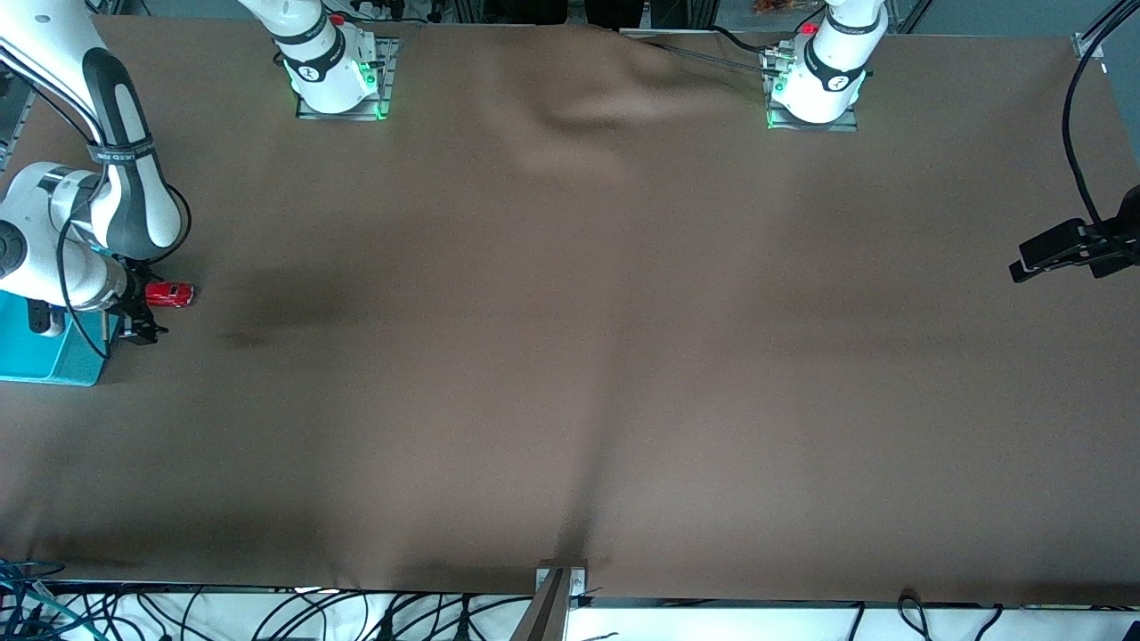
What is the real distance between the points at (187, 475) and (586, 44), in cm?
116.1
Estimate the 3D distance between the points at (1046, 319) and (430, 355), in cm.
117.2
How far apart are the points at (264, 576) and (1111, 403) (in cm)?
152.3
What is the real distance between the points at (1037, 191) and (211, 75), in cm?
178.8
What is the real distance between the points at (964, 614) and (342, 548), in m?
1.035
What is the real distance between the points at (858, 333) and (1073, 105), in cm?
77.0
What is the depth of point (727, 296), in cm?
112.1
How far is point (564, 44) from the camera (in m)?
1.299
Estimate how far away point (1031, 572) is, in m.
0.968
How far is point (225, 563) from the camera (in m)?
0.965
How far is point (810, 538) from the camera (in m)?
0.981
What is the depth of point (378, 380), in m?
1.069
